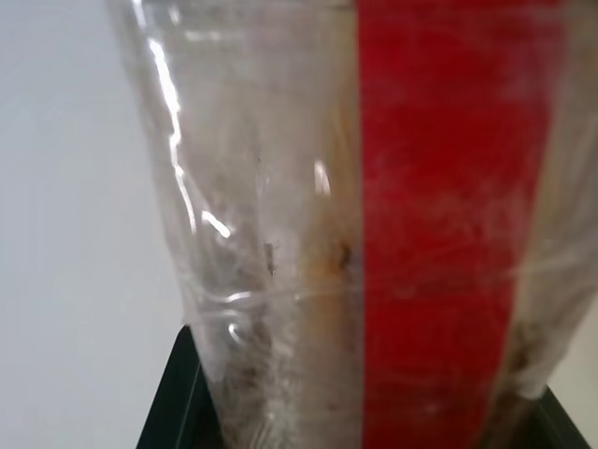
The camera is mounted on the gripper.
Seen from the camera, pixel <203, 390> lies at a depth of 0.065m.
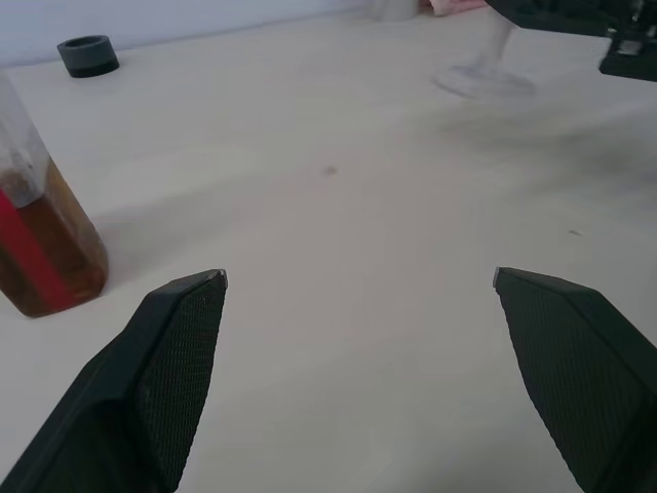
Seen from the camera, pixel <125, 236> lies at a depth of 0.256m.
